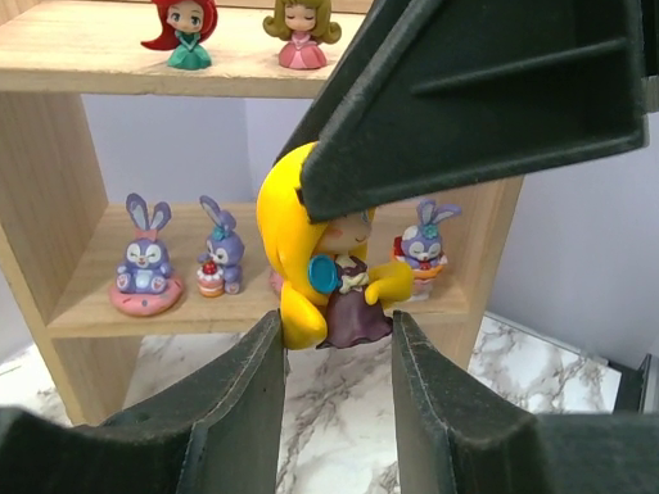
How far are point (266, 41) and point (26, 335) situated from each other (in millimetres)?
546

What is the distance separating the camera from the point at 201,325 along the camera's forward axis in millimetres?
449

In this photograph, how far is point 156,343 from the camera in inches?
27.99

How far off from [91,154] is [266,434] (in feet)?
1.698

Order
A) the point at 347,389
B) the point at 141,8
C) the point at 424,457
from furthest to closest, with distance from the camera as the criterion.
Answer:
1. the point at 347,389
2. the point at 141,8
3. the point at 424,457

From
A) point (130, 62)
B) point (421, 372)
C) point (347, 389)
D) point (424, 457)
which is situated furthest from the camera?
point (347, 389)

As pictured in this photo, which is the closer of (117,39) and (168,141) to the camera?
(117,39)

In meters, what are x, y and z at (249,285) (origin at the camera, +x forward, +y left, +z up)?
(0.487, 0.076, -0.037)

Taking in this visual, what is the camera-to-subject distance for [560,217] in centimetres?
68.4

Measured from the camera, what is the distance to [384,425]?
0.610 meters

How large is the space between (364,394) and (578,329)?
0.360 metres

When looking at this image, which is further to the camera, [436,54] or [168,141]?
[168,141]

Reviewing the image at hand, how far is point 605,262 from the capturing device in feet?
2.219

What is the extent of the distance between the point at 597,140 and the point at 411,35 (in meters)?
0.051

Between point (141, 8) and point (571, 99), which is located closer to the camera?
point (571, 99)

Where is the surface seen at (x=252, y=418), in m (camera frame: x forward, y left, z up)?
(0.097, 0.015, -0.033)

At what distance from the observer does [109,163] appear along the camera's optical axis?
742mm

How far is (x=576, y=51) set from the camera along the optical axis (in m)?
0.114

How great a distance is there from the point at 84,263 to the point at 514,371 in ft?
1.813

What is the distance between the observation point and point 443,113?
11.8 cm

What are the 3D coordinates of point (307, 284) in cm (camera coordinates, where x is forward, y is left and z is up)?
(13.0, 0.5, -1.0)

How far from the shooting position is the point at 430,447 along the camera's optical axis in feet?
0.199
